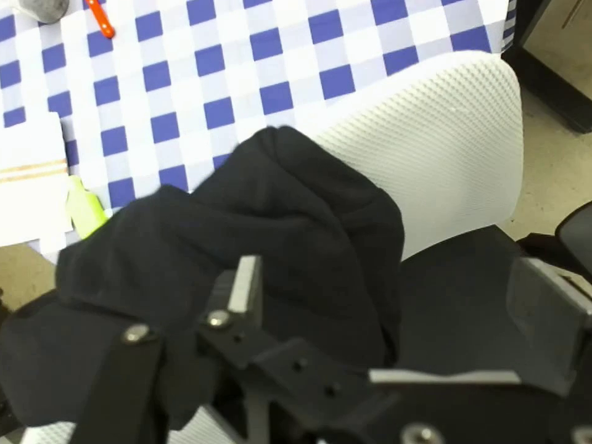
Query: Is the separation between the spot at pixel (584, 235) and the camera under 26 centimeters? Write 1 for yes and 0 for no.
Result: 0
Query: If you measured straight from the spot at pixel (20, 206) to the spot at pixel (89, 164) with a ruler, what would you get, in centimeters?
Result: 11.7 centimeters
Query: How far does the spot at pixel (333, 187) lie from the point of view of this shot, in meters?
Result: 0.276 meters
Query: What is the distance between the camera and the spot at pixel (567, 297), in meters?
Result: 0.130 meters
